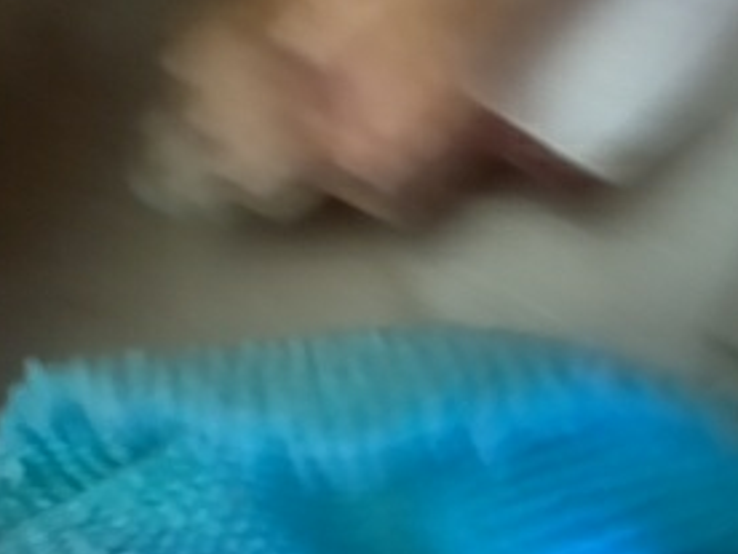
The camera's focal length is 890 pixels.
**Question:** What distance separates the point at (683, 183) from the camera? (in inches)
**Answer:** About 3.5 inches

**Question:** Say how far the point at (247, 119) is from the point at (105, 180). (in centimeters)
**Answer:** About 3.8 centimeters

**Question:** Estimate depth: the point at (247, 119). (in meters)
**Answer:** About 0.076 meters

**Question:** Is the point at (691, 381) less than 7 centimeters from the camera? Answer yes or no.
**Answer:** No

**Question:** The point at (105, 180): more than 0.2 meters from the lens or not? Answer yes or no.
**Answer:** No

